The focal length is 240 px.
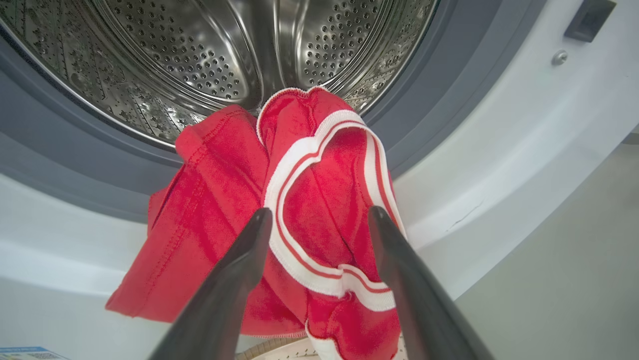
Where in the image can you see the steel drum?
(199, 60)

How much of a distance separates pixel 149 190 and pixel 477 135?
0.793 ft

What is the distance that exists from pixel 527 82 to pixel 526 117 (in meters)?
0.03

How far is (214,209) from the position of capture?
0.14 metres

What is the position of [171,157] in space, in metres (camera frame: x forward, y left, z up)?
(0.223, 0.136, 0.031)

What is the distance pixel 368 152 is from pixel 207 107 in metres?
0.45

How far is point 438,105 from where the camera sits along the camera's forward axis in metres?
0.15

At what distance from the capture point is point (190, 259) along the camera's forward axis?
0.14 metres

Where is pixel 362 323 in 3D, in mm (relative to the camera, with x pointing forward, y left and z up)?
(142, -26, -78)

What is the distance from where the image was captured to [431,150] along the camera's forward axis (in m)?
0.17

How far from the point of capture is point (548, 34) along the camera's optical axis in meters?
0.13

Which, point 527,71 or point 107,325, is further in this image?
point 107,325

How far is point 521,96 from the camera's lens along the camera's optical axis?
15.3 cm

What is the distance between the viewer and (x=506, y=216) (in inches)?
7.59

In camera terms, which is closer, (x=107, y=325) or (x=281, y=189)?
(x=281, y=189)

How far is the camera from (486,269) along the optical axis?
8.60 inches
